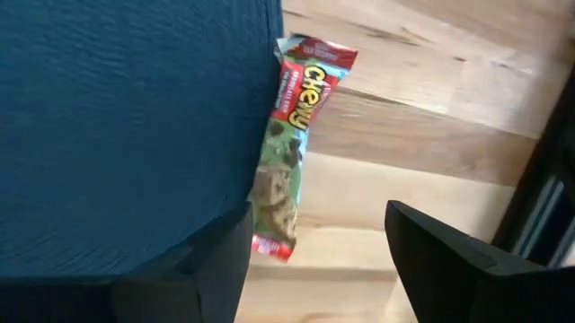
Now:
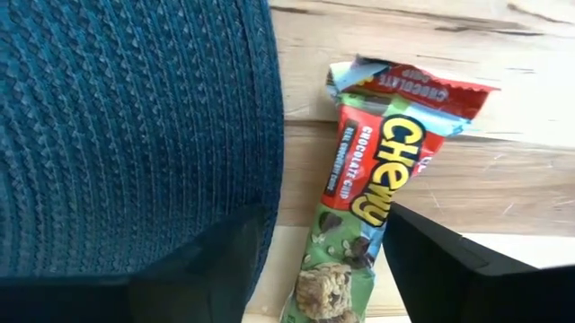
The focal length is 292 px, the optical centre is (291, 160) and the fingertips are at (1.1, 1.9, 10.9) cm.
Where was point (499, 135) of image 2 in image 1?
[401, 100]
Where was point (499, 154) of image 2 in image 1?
[400, 113]
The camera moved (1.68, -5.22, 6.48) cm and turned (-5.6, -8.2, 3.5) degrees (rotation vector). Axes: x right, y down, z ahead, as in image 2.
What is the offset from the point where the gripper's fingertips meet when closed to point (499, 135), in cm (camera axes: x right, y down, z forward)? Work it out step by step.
In image 1: (401, 100)
Lens distortion: small
Without the rotation = (401, 100) rotated by (5.6, 8.2, -3.5) degrees = (450, 56)
Disparity in y = 56 - 135 = -79 px
Pixels from centre = 56 - 160 = -104 px
Depth = (focal length · move down - pixels from centre · move ahead) / disparity = (292 · (-5.22) - (-104) · 6.48) / (-79) = (-1524.24 - (-673.92)) / (-79) = -850.32 / (-79) = 10.8 cm
Right of the camera = (x - centre x) · depth / focal length = (499 - 291) · 10.8 / 292 = 7.7 cm
Down from the camera = (y - centre y) · depth / focal length = (135 - 160) · 10.8 / 292 = -0.9 cm
Offset = (right, down, depth) - fingertips = (7.7, -0.9, 10.8) - (1.1, 1.9, 10.9) = (6.6, -2.8, -0.1) cm
Between the fingers? no
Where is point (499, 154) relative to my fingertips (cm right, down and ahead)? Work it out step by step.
In image 1: (400, 113)
Lens distortion: small
Without the rotation = (400, 113) rotated by (5.6, 8.2, -3.5) degrees = (450, 70)
Disparity in y = 70 - 154 = -84 px
Pixels from centre = 70 - 160 = -90 px
Depth = (focal length · move down - pixels from centre · move ahead) / disparity = (292 · (-5.22) - (-90) · 6.48) / (-84) = (-1524.24 - (-583.2)) / (-84) = -941.04 / (-84) = 11.2 cm
Right of the camera = (x - centre x) · depth / focal length = (499 - 291) · 11.2 / 292 = 8.0 cm
Down from the camera = (y - centre y) · depth / focal length = (154 - 160) · 11.2 / 292 = -0.2 cm
Offset = (right, down, depth) - fingertips = (8.0, -0.2, 11.2) - (1.1, 1.9, 10.9) = (6.9, -2.1, 0.3) cm
Between the fingers? no
